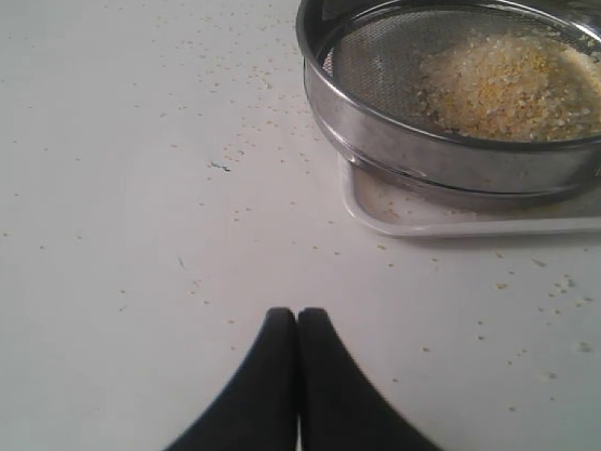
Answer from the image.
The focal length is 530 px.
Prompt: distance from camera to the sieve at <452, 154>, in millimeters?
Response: 240

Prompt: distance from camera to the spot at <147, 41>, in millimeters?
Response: 411

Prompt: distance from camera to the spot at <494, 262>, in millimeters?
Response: 261

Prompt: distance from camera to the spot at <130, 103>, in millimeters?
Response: 363

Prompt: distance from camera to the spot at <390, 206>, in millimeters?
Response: 287

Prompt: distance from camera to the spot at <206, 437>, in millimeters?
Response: 71

